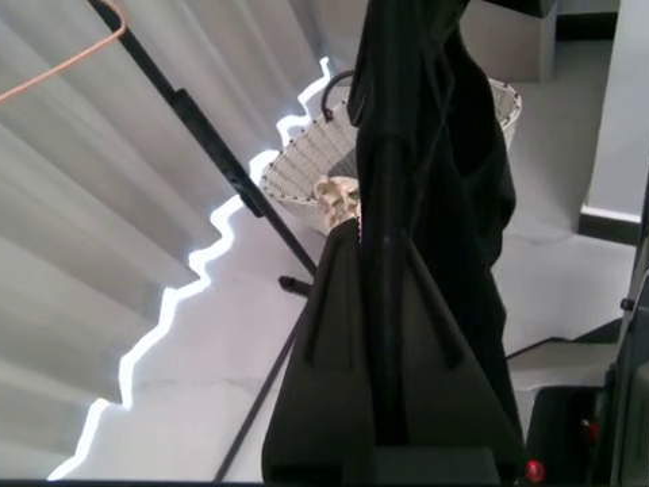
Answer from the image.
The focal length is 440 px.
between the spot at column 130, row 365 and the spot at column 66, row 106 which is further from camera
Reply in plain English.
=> Probably the spot at column 130, row 365.
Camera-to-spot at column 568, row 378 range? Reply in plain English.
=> Close to 0.70 m.
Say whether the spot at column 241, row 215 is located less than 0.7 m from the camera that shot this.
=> no
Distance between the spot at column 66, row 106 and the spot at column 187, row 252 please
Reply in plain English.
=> The distance is about 0.56 m.
